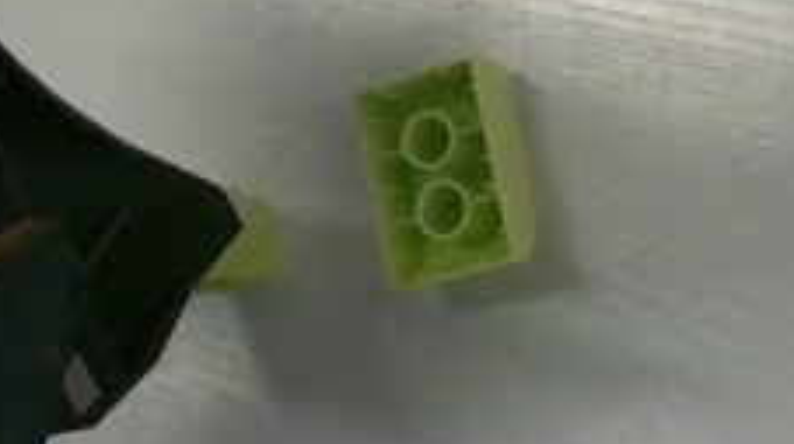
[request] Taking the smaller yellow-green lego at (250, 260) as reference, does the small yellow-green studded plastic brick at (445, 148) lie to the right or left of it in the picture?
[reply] right
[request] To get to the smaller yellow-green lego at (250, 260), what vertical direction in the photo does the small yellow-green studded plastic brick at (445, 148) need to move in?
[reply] down
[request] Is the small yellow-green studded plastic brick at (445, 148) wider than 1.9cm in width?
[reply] yep
